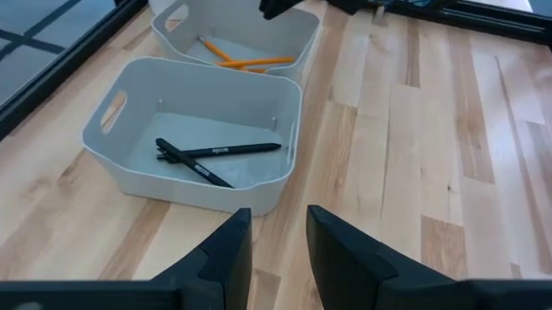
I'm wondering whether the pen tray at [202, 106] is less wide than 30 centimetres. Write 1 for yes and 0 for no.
1
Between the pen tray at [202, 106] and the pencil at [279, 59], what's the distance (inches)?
Estimated: 6.1 inches.
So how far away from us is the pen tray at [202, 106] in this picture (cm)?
I'd say 38.6 centimetres.
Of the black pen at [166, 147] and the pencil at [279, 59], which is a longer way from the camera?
The pencil, I'd say.
